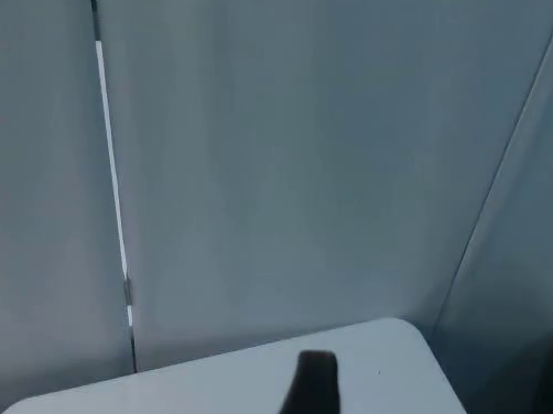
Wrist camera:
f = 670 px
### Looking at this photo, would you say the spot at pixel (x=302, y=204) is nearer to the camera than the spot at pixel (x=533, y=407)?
Yes

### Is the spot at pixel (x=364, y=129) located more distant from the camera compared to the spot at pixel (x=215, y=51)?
Yes

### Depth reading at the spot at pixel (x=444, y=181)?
72.1 cm

